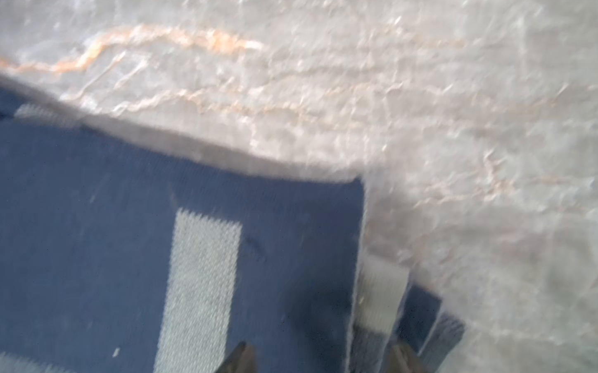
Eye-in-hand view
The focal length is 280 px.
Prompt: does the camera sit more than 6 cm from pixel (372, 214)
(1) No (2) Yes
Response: 2

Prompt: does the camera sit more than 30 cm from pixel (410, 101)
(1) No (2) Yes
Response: 1

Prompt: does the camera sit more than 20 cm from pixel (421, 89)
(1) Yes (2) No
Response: 2

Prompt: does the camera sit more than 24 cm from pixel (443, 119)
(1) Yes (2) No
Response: 2

